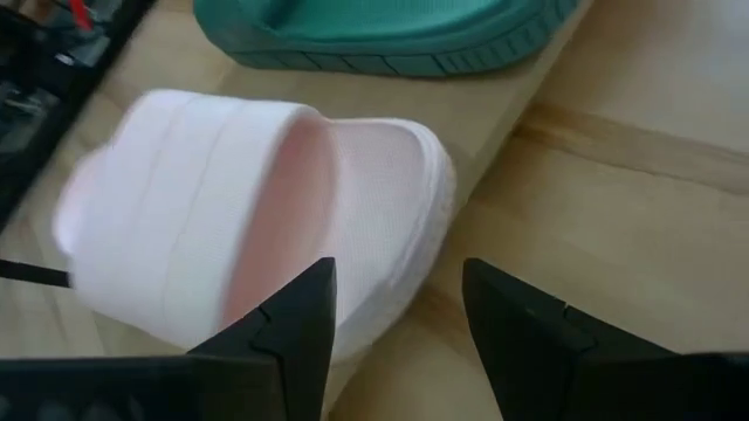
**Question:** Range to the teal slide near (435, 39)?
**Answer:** around 0.134 metres

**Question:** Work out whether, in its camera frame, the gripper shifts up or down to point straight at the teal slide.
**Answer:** up

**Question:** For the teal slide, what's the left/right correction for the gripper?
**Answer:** 0.012 metres to the right

